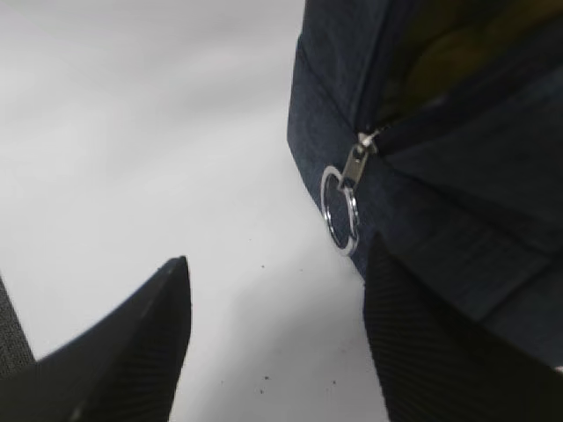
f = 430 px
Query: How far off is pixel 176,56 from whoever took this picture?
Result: 264 millimeters
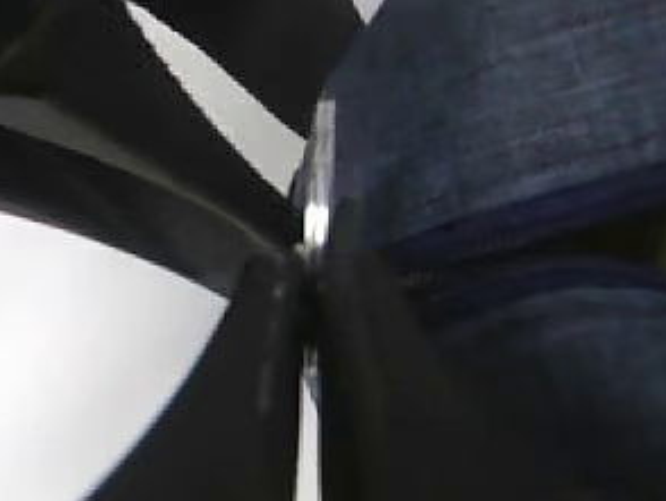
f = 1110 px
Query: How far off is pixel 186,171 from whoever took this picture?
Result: 170 millimeters
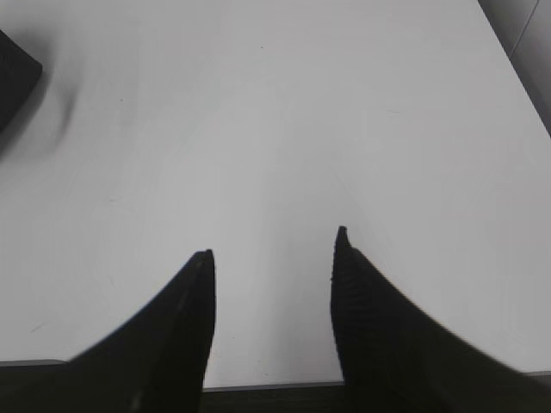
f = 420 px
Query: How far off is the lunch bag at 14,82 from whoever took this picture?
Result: 444 millimeters
